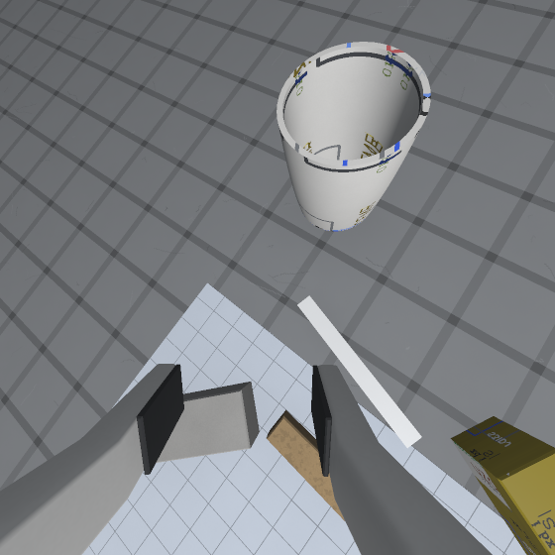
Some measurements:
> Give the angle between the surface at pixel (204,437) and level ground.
~0 deg
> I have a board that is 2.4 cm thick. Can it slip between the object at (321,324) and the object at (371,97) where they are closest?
yep
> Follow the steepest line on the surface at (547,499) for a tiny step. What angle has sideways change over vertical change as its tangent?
~90 deg
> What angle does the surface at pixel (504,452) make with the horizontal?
~90 deg
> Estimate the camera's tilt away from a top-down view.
~15 deg
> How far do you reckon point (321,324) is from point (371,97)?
~13.7 cm
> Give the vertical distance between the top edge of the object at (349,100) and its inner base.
~7.4 cm
